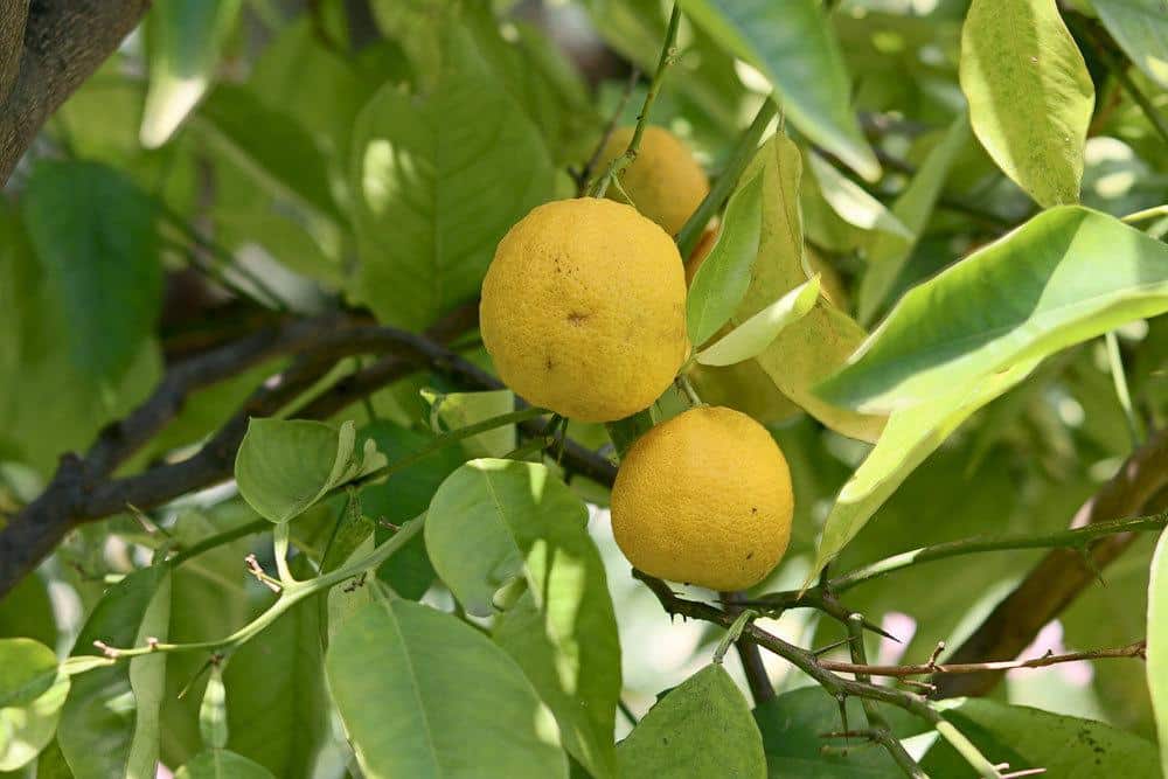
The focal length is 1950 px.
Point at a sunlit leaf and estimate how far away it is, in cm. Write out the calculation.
Location: (298, 464)
Opposite edges: (235, 478), (376, 446)
Size in the image = √((376 - 235)² + (478 - 446)²) = 145 px
Physical size ≈ 4.7 cm
Distance = focal length · physical size / size in the image = 1950 · 4.7 / 145 = 63.2 cm
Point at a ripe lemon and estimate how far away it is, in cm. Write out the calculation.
Location: (586, 310)
Opposite edges: (563, 200), (610, 419)
Size in the image = √((610 - 563)² + (419 - 200)²) = 224 px
Physical size ≈ 7.1 cm
Distance = focal length · physical size / size in the image = 1950 · 7.1 / 224 = 61.8 cm
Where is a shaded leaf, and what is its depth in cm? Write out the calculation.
Location: (439, 187)
Opposite edges: (395, 322), (472, 44)
Size in the image = √((472 - 395)² + (322 - 44)²) = 288 px
Physical size ≈ 12.5 cm
Distance = focal length · physical size / size in the image = 1950 · 12.5 / 288 = 84.6 cm
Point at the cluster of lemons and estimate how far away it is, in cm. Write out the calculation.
Location: (624, 361)
Opposite edges: (568, 200), (732, 589)
Size in the image = √((732 - 568)² + (589 - 200)²) = 422 px
Physical size ≈ 13.5 cm
Distance = focal length · physical size / size in the image = 1950 · 13.5 / 422 = 62.4 cm
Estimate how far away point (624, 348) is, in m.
0.612
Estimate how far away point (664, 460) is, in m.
0.624
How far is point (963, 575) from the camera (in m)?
0.987
